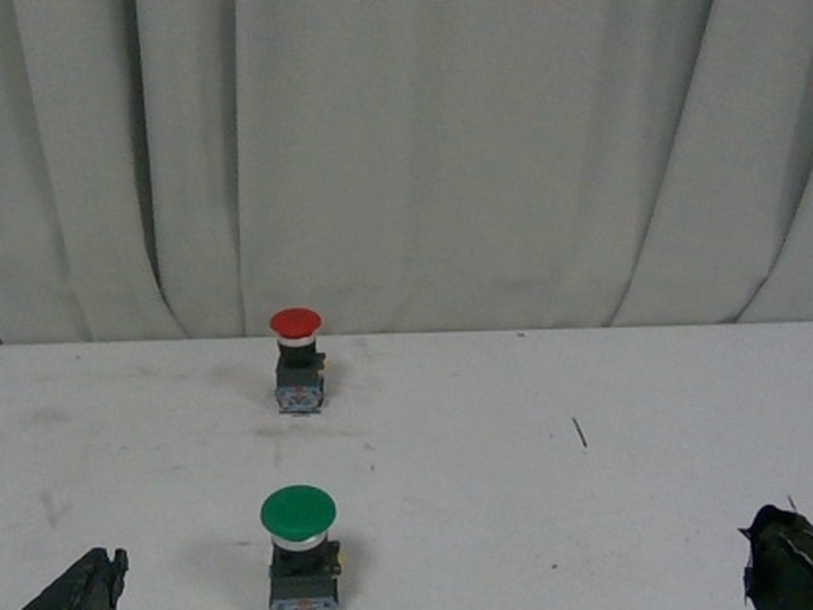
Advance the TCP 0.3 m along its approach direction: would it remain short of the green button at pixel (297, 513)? No
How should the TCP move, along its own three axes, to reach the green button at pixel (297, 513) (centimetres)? Go 3.1 cm to the left, 18.9 cm down and 23.3 cm forward.
